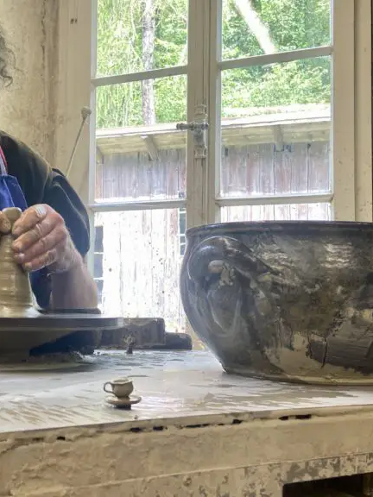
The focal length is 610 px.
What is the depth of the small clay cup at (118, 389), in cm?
51.4
